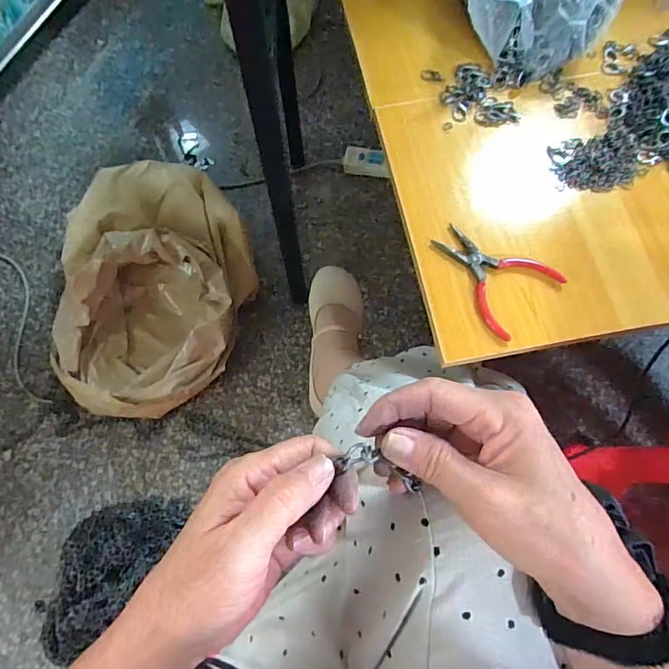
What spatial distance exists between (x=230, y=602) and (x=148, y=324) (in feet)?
2.70

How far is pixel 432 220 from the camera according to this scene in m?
0.47

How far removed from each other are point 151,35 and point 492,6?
1143 mm

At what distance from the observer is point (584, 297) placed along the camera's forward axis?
1.441 ft

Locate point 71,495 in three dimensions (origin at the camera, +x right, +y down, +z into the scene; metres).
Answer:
(-0.476, 0.291, 0.864)

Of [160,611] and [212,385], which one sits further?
[212,385]

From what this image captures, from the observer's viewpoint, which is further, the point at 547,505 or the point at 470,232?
the point at 470,232

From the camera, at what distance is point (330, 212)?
1.07m

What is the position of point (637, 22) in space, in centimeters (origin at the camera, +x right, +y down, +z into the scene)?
(36.1, -37.2, 56.9)

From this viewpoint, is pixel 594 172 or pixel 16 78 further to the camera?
pixel 16 78

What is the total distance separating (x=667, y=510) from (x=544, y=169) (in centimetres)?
70.5

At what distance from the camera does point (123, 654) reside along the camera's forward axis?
20.6 centimetres

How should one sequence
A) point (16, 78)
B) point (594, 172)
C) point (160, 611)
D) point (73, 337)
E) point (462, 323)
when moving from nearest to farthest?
point (160, 611) → point (462, 323) → point (594, 172) → point (73, 337) → point (16, 78)

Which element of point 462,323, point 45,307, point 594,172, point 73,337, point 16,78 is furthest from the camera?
point 16,78

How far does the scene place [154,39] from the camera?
1281 mm

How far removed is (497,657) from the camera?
26.8 centimetres

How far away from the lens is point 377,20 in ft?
1.87

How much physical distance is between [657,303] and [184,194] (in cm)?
81.2

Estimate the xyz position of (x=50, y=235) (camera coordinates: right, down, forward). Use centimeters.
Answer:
(-62.4, -21.8, 105.2)

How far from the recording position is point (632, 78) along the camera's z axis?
0.53 metres

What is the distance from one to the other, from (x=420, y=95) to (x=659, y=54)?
283mm

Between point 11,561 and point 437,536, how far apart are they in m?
0.88

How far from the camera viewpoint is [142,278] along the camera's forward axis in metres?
1.01
